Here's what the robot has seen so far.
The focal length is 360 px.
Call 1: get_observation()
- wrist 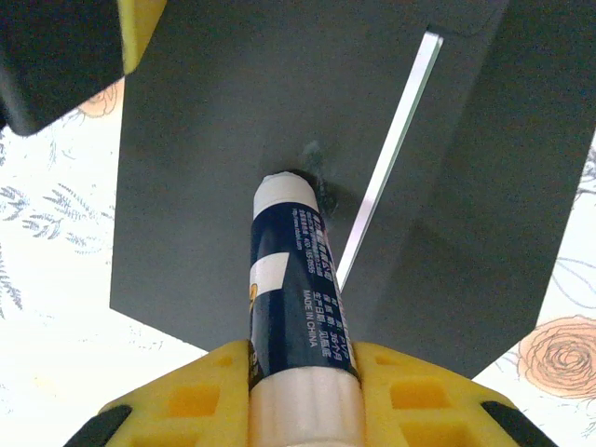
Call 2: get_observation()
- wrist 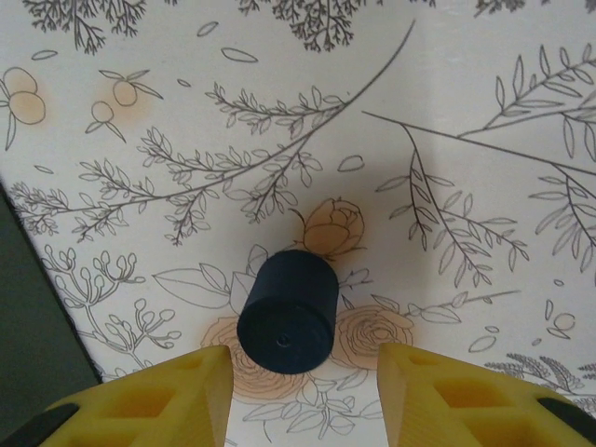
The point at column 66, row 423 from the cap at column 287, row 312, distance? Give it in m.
0.046 meters
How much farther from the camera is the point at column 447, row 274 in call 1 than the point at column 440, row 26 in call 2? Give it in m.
0.057 meters
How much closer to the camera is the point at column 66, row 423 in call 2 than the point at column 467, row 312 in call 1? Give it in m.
0.083 meters
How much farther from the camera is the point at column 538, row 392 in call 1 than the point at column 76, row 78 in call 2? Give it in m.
0.051 meters
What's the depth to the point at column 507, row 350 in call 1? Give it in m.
0.144 meters
